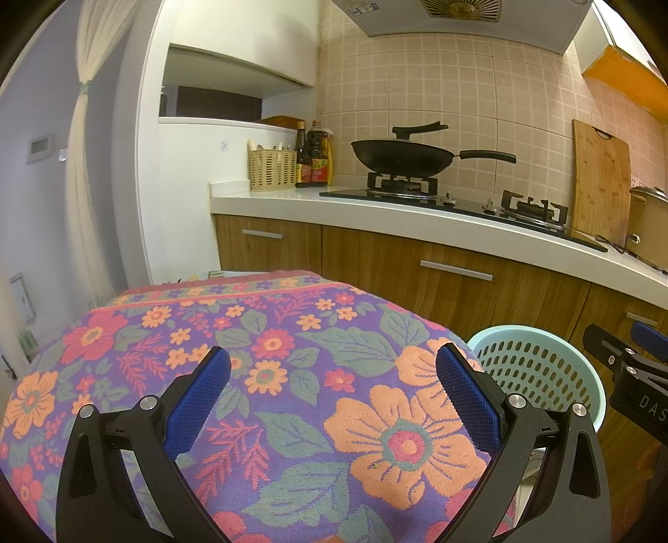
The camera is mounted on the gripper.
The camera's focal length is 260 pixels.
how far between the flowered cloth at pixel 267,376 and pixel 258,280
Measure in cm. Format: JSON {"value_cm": 22}
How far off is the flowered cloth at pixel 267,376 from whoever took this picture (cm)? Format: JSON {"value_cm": 22}
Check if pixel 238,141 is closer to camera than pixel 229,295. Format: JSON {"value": false}
